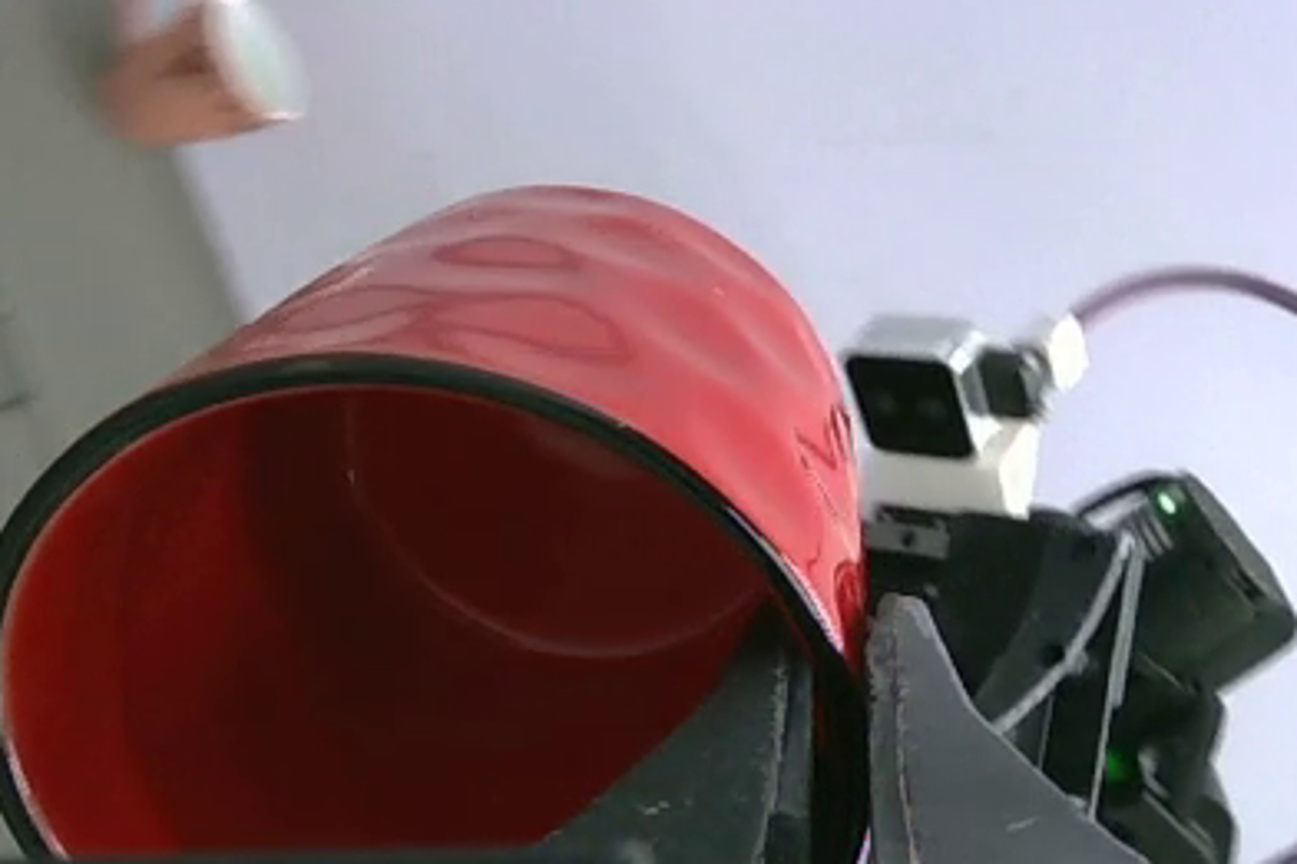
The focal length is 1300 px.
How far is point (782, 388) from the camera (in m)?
0.14
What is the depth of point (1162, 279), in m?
0.77
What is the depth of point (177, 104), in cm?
70.0
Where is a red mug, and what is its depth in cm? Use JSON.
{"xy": [395, 574], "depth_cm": 18.0}
